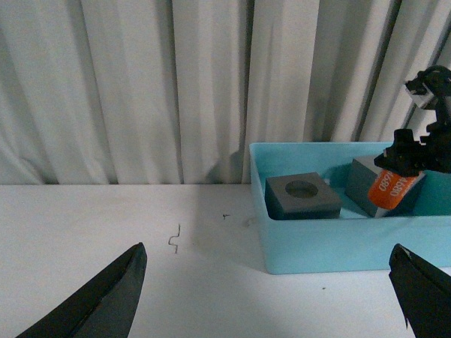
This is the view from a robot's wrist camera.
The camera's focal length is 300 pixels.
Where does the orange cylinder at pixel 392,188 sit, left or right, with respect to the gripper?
right
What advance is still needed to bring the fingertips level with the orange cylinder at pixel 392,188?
24.4 cm
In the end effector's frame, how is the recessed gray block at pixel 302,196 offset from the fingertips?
9.7 cm to the right / 17.9 cm down / 31.4 cm forward
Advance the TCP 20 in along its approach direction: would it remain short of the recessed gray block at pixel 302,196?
no
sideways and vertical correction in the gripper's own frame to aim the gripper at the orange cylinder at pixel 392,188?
19.0 cm to the right / 12.3 cm down
